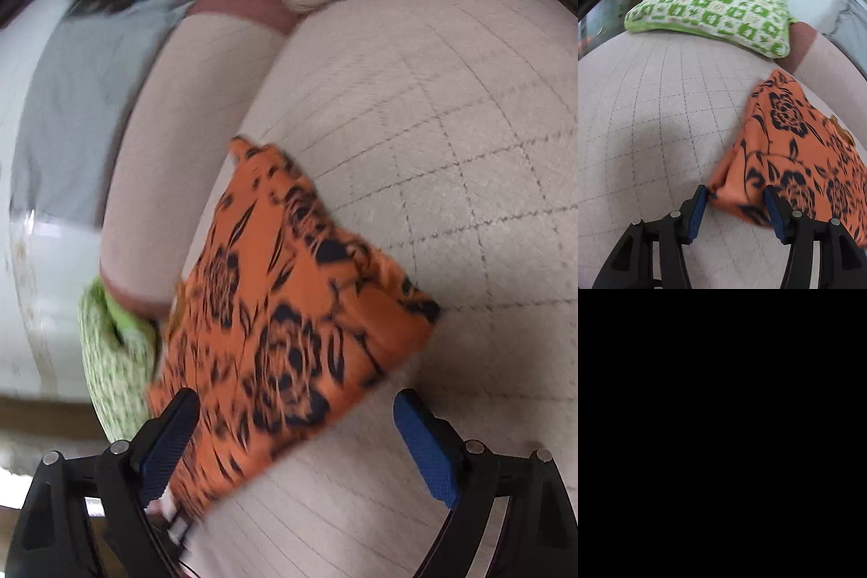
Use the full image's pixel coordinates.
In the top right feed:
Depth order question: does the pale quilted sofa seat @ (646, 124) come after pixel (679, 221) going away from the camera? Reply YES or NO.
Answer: YES.
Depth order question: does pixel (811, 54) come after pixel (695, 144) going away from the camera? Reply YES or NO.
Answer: YES.
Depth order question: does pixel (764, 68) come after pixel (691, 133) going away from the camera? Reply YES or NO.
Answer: YES.
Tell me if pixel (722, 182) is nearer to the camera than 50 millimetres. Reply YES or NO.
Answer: NO.
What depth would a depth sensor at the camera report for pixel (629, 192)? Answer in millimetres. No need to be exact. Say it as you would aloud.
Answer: Ninety-seven millimetres.
